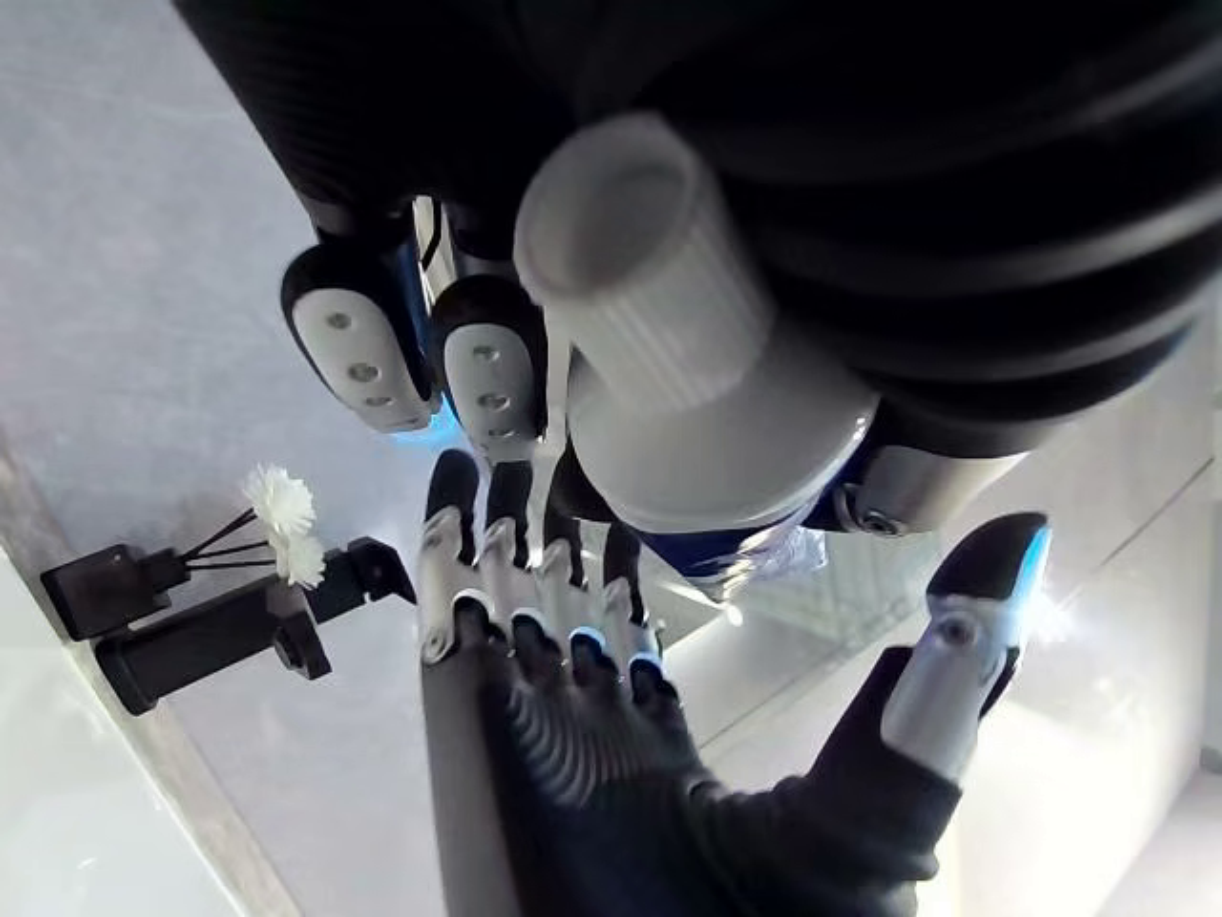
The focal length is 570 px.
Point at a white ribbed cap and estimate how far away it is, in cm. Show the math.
Position in the image: (631, 256)
Endpoints: (556, 152), (740, 379)
Apparent size = sqrt((740 - 556)**2 + (379 - 152)**2) = 292 px
Actual size ~ 3.0 cm
Depth = focal length * actual size / apparent size = 570 * 3.0 / 292 = 5.9 cm
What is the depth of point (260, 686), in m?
0.401
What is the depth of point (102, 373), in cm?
35.6
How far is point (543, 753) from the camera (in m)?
0.107
